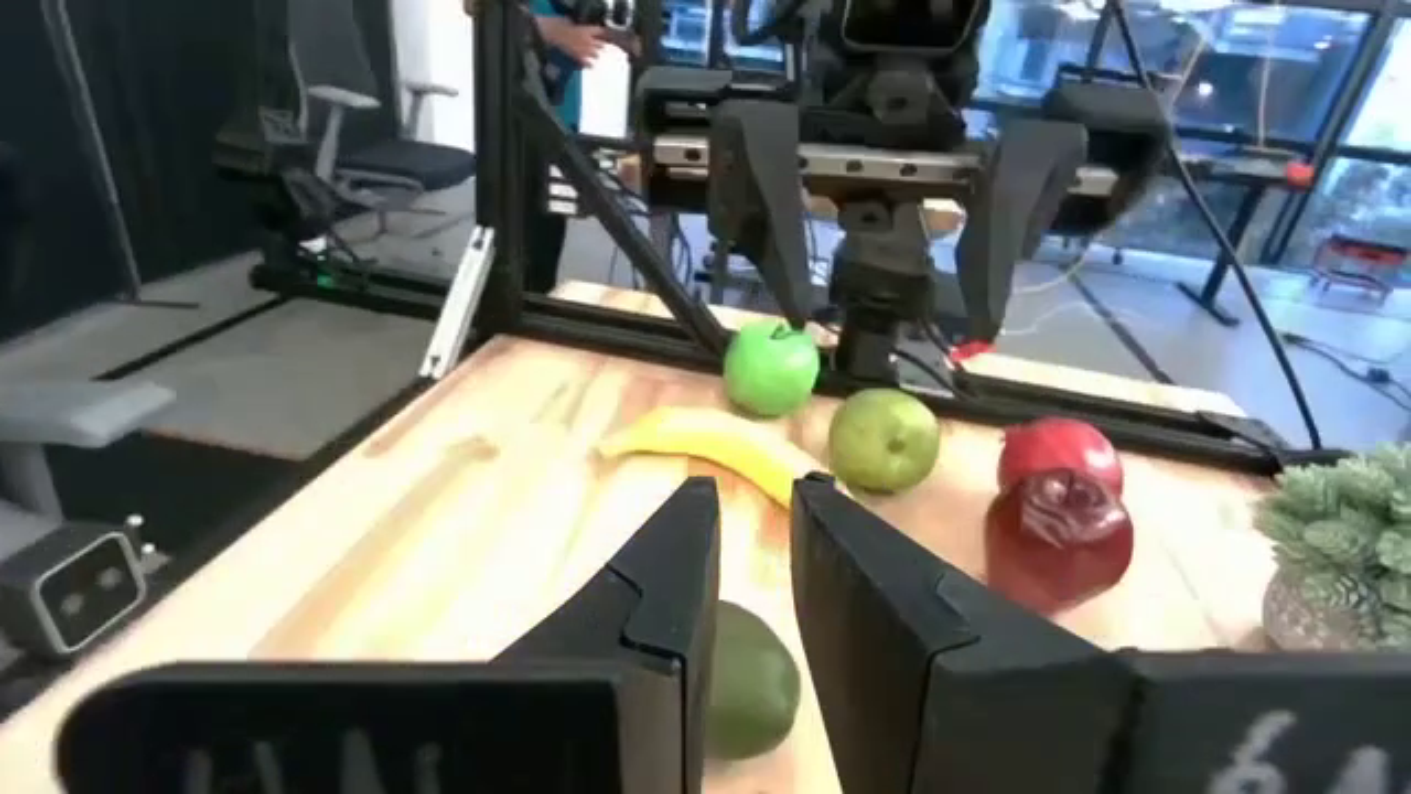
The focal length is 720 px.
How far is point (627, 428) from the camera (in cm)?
55.7
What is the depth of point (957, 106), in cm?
26.1
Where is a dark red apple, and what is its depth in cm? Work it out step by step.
Position in the image: (1054, 519)
Edges: (1059, 470), (1059, 609)
Size in the image = 609 - 470 = 139 px
Actual size ≈ 7.8 cm
Distance = focal length * actual size / size in the image = 720 * 7.8 / 139 = 40.4 cm
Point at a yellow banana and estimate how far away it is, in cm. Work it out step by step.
Position in the image: (708, 433)
Edges: (633, 425), (805, 474)
Size in the image = sqrt((805 - 633)^2 + (474 - 425)^2) = 179 px
Actual size ≈ 13.9 cm
Distance = focal length * actual size / size in the image = 720 * 13.9 / 179 = 55.9 cm
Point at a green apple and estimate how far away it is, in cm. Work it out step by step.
Position in the image: (772, 356)
Edges: (724, 368), (819, 368)
Size in the image = 819 - 724 = 95 px
Actual size ≈ 8.1 cm
Distance = focal length * actual size / size in the image = 720 * 8.1 / 95 = 61.4 cm
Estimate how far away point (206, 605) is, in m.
0.373
